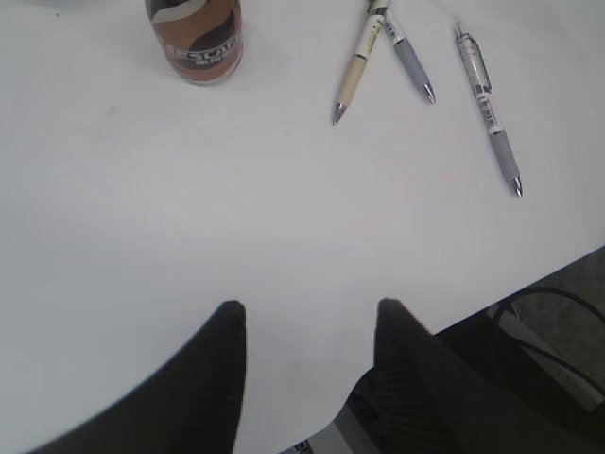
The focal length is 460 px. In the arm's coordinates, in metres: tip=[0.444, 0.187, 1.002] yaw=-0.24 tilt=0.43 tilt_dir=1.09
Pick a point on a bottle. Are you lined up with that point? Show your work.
Bottle: at (198, 32)
Spot straight below the gripper: (272, 267)
Error right in the picture ≈ -0.048 m
Error up in the picture ≈ 0.145 m
Picture right, in the arm's axes = (cos(yaw), sin(yaw)) = (cos(-0.24), sin(-0.24)) = (0.971, -0.238)
Picture up, in the arm's axes = (-sin(yaw), cos(yaw)) = (0.238, 0.971)
Move = error right · picture right + error up · picture up = -0.048 · (0.971, -0.238) + 0.145 · (0.238, 0.971) = (-0.012, 0.152) m
Goal = tip + move = (0.444, 0.187) + (-0.012, 0.152) = (0.432, 0.339) m
Distance to move = √((-0.012)² + 0.152²) = 0.152 m
Lined up (within 0.02 m)? 0.152 ≥ 0.02, so no
